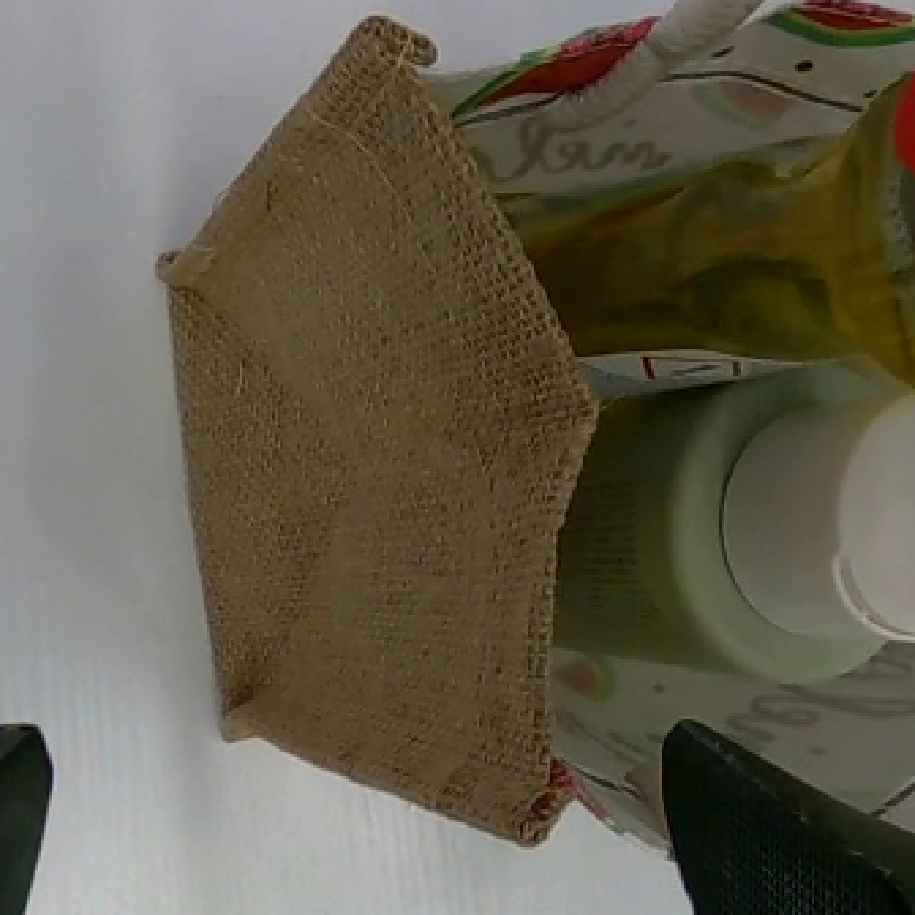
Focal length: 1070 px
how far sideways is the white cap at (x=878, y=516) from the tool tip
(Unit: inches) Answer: 3.7 in right or so.
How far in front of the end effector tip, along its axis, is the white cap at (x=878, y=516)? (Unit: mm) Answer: Around 54 mm to go.
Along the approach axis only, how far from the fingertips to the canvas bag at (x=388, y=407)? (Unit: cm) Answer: Close to 8.8 cm.
